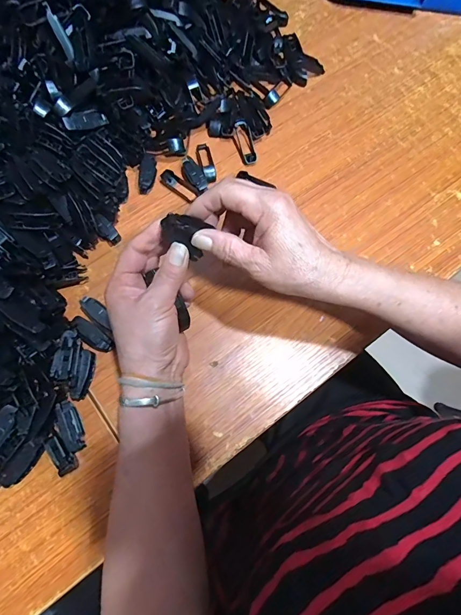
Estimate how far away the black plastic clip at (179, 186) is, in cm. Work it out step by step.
Endpoints: (161, 173), (194, 199)
Actual size ≈ 5.2 cm
Size in pixels = sqrt((194 - 161)^2 + (199 - 173)^2) = 42 px
Focal length ≈ 350 px
Distance = focal length * actual size / size in pixels = 350 * 5.2 / 42 = 43.3 cm
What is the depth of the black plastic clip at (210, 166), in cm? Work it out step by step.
Endpoints: (200, 144), (211, 183)
Actual size ≈ 5.1 cm
Size in pixels = sqrt((211 - 200)^2 + (183 - 144)^2) = 41 px
Distance = focal length * actual size / size in pixels = 350 * 5.1 / 41 = 43.5 cm
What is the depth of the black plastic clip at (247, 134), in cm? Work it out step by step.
Endpoints: (237, 120), (249, 165)
Actual size ≈ 6.0 cm
Size in pixels = sqrt((249 - 237)^2 + (165 - 120)^2) = 47 px
Distance = focal length * actual size / size in pixels = 350 * 6.0 / 47 = 44.7 cm
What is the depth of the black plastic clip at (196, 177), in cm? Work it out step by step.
Endpoints: (182, 162), (208, 188)
Actual size ≈ 4.5 cm
Size in pixels = sqrt((208 - 182)^2 + (188 - 162)^2) = 37 px
Distance = focal length * actual size / size in pixels = 350 * 4.5 / 37 = 42.6 cm
